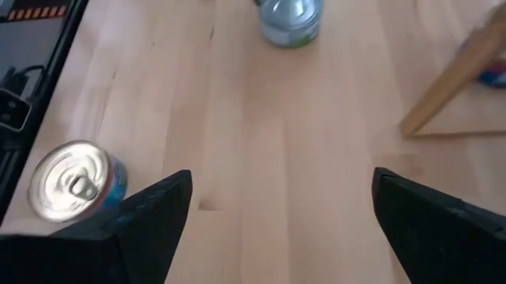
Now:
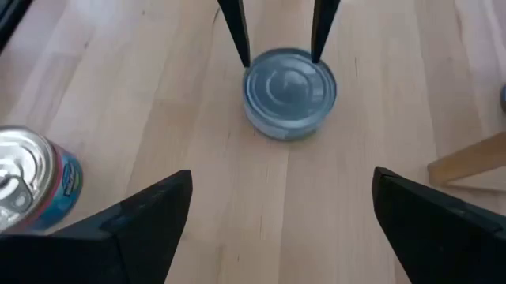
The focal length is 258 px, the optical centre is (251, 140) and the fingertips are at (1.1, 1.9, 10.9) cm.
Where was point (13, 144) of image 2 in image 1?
[78, 155]
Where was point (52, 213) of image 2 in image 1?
[111, 200]
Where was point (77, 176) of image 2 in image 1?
[124, 171]
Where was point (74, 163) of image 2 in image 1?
[120, 163]
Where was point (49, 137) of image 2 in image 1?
[100, 146]
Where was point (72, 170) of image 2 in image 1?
[119, 168]
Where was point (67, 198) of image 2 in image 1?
[120, 187]
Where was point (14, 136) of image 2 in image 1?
[78, 148]
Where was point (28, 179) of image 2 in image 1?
[92, 177]
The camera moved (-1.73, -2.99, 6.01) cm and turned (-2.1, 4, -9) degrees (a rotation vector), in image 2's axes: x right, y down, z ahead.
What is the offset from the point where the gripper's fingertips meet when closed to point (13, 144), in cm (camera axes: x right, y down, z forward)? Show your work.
In image 1: (78, 155)
Lens distortion: small
With the camera's turn undone = (78, 155) rotated by (2.1, -4, 9) degrees = (51, 116)
Shift in x = 51 − 13 = 38 px
Pixels from centre = 51 − 251 = -200 px
Depth = (focal length × move right − pixels from centre × move ahead) / shift = (258 × (-1.73) − (-200) × 6.01) / 38 = (-446.34 − (-1202)) / 38 = 755.66 / 38 = 19.9 cm
Right of the camera ≈ -18.7 cm
Down from the camera ≈ 0.3 cm
From the fingertips = (right, down, depth) − fingertips = (-18.7, 0.3, 19.9) − (1.1, 1.9, 10.9) = (-19.8, -1.6, 9.0) cm
Is that point where the fingertips would close? no
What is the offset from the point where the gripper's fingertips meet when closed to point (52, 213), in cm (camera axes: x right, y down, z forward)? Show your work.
In image 1: (111, 200)
Lens distortion: small
With the camera's turn undone = (111, 200) rotated by (2.1, -4, 9) degrees = (80, 168)
Shift in y = 168 − 213 = -45 px
Pixels from centre = 168 − 140 = 28 px
Depth = (focal length × move down − pixels from centre × move ahead) / shift = (258 × (-2.99) − 28 × 6.01) / (-45) = (-771.42 − 168.28) / (-45) = -939.7 / (-45) = 20.9 cm
Right of the camera ≈ -16.4 cm
Down from the camera ≈ 6.0 cm
From the fingertips = (right, down, depth) − fingertips = (-16.4, 6.0, 20.9) − (1.1, 1.9, 10.9) = (-17.5, 4.1, 10.0) cm
Is that point where the fingertips would close? no
